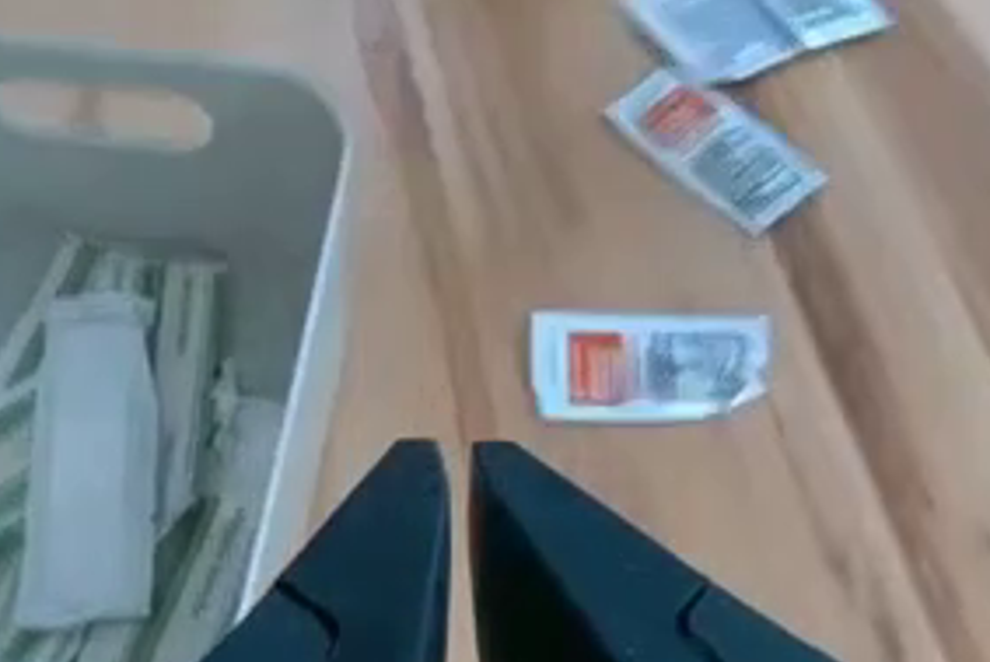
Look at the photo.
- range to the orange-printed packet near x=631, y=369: 30.6 centimetres.
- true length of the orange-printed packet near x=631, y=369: 6.2 centimetres.
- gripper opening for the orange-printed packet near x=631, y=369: 3.0 centimetres.
